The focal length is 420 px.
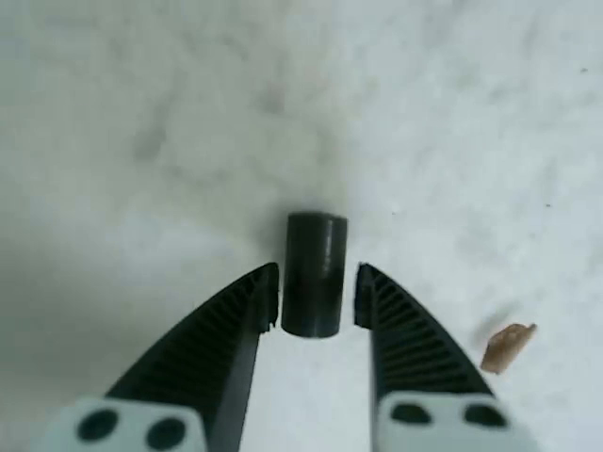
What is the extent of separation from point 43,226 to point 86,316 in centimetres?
3.4

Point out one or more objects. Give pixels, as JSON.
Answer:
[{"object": "black sleeve", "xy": [313, 273]}]

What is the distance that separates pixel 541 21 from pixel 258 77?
3.52 inches

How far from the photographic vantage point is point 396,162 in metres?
0.136

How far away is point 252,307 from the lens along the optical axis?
0.114 m

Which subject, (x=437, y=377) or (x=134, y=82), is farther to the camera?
(x=134, y=82)

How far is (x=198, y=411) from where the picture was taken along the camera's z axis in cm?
8.0

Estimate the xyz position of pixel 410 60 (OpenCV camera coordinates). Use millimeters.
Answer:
(30, -51, 130)

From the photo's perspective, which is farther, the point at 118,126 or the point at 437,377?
the point at 118,126

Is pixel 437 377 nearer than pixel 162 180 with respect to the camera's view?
Yes

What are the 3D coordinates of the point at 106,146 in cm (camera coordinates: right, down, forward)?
(-6.3, -2.5, 13.1)

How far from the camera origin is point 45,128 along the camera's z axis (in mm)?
127

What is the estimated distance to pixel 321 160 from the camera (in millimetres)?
135

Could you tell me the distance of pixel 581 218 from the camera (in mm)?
148

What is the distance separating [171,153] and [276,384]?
95mm

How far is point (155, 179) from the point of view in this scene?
13.6 centimetres

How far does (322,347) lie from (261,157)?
7.3 centimetres

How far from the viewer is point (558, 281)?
154mm
